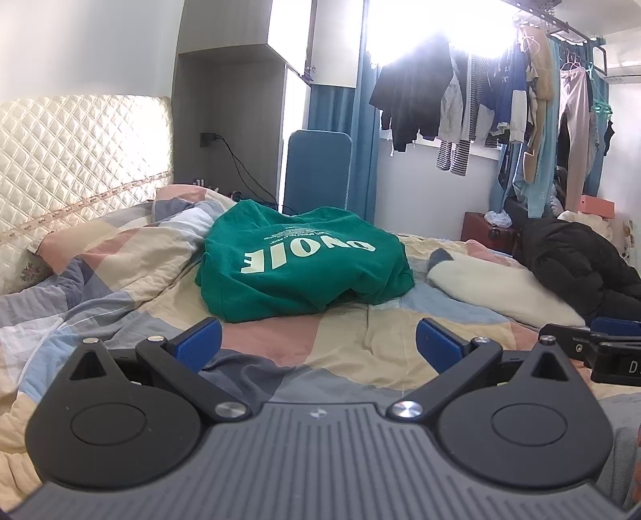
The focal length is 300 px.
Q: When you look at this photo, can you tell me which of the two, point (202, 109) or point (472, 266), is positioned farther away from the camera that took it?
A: point (202, 109)
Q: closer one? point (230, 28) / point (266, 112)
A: point (230, 28)
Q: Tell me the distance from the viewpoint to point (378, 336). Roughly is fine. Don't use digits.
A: fifty-four centimetres
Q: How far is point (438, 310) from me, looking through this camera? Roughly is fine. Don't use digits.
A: sixty-one centimetres
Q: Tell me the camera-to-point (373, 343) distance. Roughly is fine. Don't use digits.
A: fifty-two centimetres
